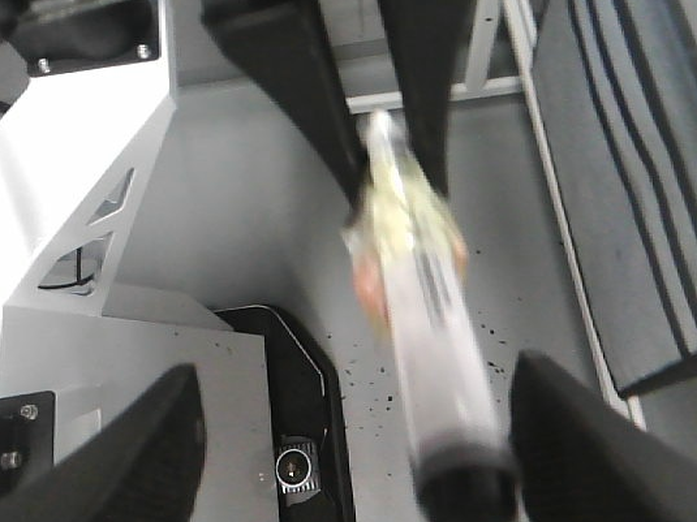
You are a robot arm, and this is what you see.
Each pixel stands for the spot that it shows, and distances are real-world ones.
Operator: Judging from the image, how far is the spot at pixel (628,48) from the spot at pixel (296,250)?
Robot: 30.7 in
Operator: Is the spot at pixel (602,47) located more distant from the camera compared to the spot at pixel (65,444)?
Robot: yep
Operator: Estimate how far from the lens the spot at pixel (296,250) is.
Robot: 46.6 in
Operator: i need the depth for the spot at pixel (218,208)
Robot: 48.1 in
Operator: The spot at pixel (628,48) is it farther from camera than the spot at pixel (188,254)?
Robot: nope
